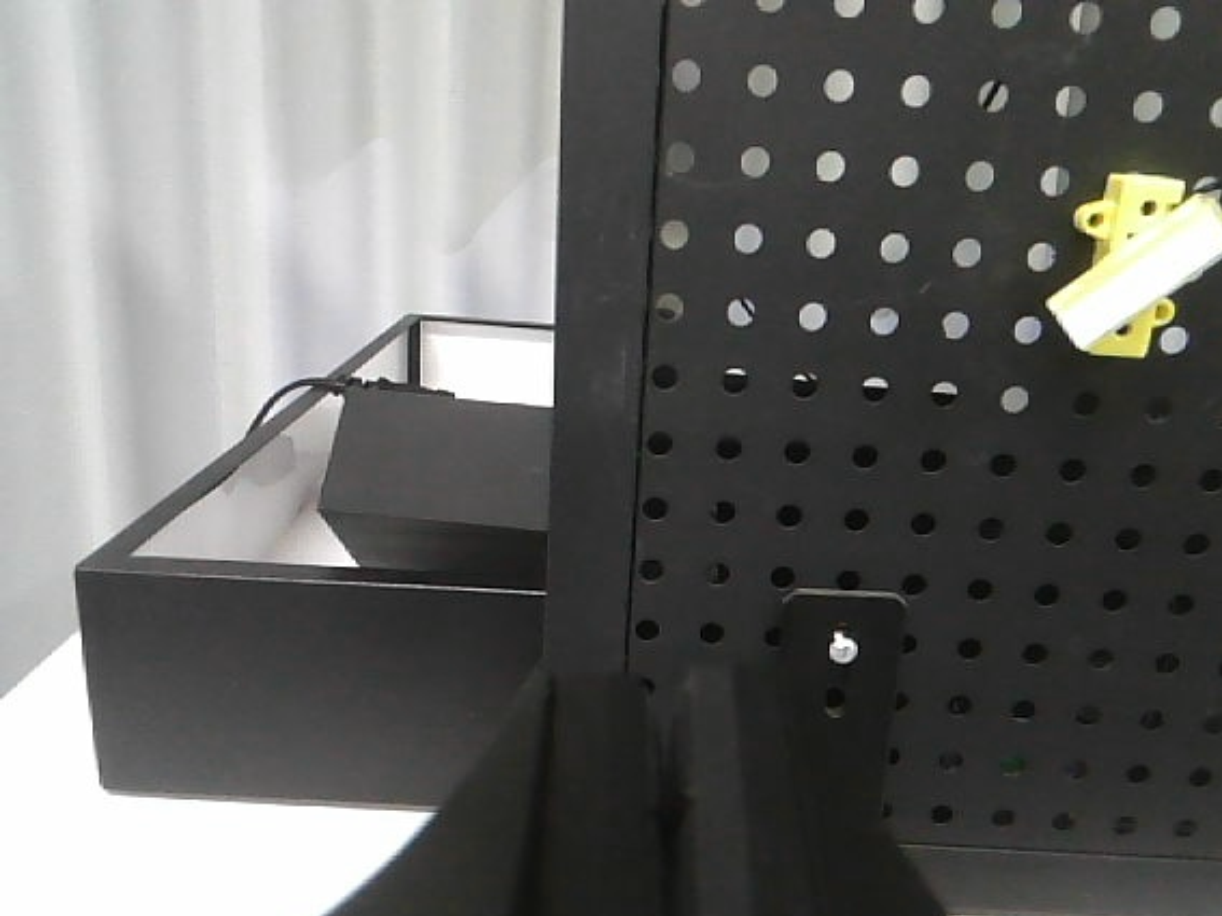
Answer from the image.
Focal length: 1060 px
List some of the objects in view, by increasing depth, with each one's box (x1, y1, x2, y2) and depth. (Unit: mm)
yellow plastic part: [1075, 172, 1188, 358], 213 mm
small black plastic bracket: [782, 591, 905, 819], 253 mm
black open box: [75, 315, 552, 806], 289 mm
black rectangular box: [319, 386, 552, 588], 294 mm

